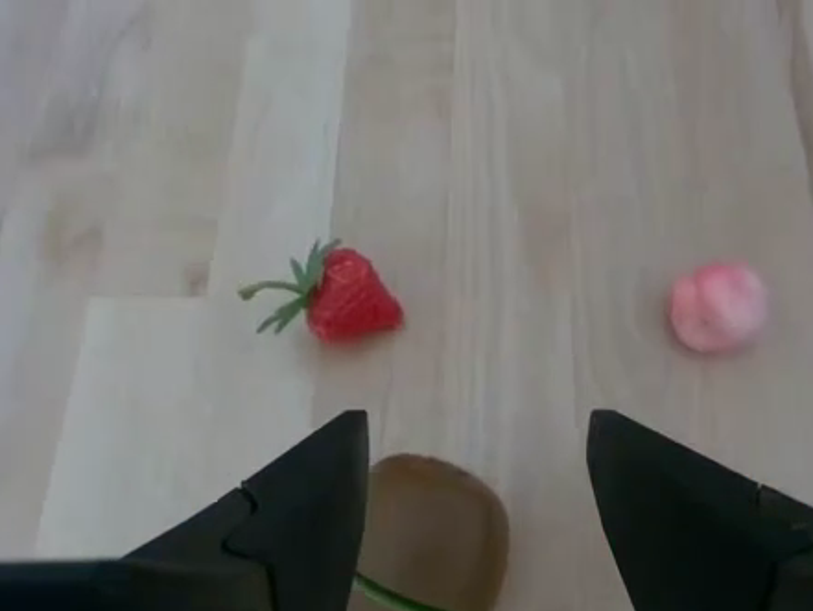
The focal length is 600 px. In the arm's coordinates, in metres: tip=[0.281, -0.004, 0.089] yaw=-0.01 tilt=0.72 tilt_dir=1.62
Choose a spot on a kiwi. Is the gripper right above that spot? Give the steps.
Kiwi: at (423, 552)
Spot straight below the gripper: (478, 486)
Offset right in the image ≈ -0.015 m
Offset up in the image ≈ -0.017 m
Image right, in the arm's axes = (cos(yaw), sin(yaw)) = (cos(-0.01), sin(-0.01)) = (1.000, -0.010)
Image up, in the arm's axes = (-sin(yaw), cos(yaw)) = (0.010, 1.000)
Move = offset right × image right + offset up × image up = -0.015 × (1.000, -0.010) + (-0.017) × (0.010, 1.000) = (-0.015, -0.017) m
Target = tip + move = (0.281, -0.004) + (-0.015, -0.017) = (0.266, -0.021) m
Distance to move = √((-0.015)² + (-0.017)²) = 0.023 m
Lined up (within 0.02 m)? 0.023 ≥ 0.02, so no
